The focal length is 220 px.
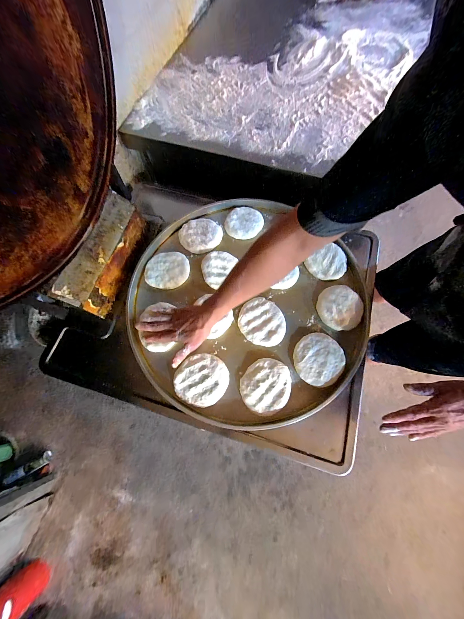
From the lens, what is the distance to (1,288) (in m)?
0.35

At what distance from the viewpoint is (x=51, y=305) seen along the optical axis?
1.576 ft

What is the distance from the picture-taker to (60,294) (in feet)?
1.57

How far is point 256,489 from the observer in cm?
109.0

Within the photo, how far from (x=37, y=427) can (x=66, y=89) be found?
1461 mm

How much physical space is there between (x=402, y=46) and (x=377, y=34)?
97mm

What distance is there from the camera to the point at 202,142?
2.002 feet

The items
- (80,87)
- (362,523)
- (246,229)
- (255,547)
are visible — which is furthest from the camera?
(362,523)

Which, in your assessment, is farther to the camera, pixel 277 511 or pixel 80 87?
pixel 277 511

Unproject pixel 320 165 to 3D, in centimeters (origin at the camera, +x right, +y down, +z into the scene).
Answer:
(22.8, -37.1, 56.8)

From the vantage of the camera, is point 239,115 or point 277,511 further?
point 277,511

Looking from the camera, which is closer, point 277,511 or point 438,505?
point 277,511

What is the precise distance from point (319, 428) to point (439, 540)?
1387 millimetres

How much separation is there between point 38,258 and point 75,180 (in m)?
0.17

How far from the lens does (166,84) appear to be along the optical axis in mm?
703

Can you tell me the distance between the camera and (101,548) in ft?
3.14

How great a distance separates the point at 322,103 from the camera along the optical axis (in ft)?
2.09

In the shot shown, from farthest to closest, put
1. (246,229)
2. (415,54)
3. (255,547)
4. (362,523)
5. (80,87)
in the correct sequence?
1. (362,523)
2. (255,547)
3. (415,54)
4. (246,229)
5. (80,87)

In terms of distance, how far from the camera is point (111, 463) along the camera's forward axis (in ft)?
3.52

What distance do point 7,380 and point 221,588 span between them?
1466mm

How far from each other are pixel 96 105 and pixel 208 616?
5.573 ft

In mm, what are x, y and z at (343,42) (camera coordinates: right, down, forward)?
(352, -846, 698)

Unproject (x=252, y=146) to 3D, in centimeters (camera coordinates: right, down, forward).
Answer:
(5.6, -44.3, 60.0)
